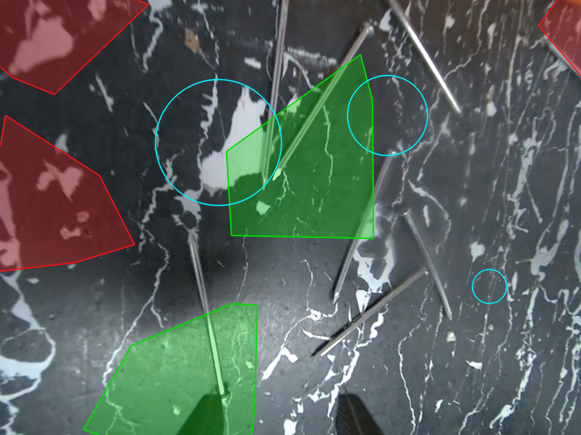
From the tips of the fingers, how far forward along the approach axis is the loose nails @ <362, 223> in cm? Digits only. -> 7.7
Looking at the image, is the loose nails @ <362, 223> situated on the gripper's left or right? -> right
